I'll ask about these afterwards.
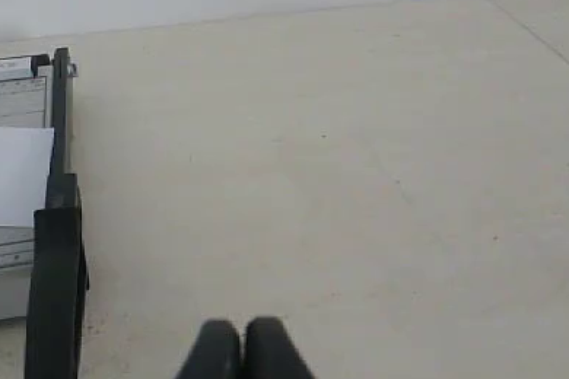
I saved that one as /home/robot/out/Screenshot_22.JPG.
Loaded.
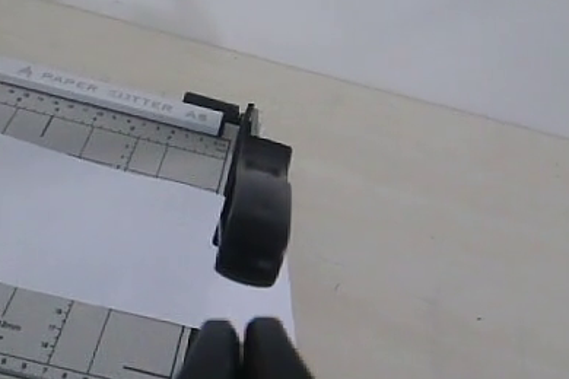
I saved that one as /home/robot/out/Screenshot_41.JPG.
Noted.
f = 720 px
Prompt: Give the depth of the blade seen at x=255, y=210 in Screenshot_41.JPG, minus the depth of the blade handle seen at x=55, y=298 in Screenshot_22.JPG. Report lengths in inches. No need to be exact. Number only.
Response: -3

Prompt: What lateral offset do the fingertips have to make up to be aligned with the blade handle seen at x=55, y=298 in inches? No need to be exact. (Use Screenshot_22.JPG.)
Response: 3 to the left

